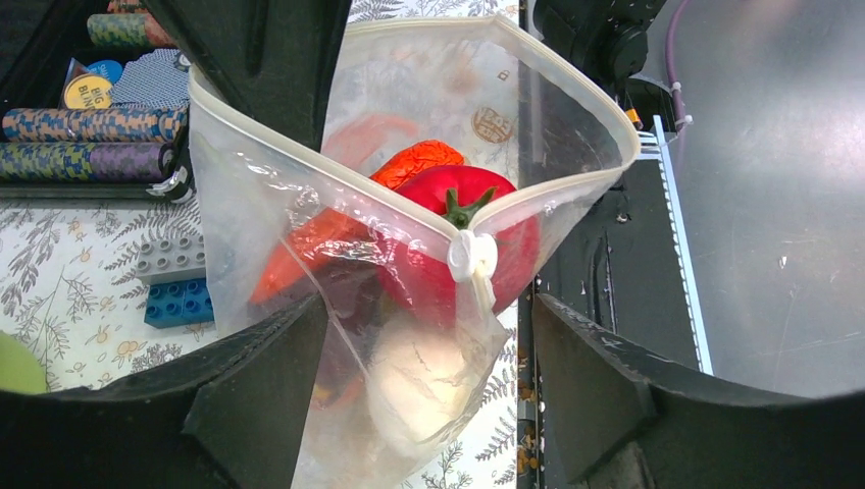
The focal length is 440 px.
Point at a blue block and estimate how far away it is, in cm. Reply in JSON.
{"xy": [180, 303], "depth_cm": 35.7}
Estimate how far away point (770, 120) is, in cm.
43.0
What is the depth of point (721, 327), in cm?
34.0
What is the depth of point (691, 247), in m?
0.37
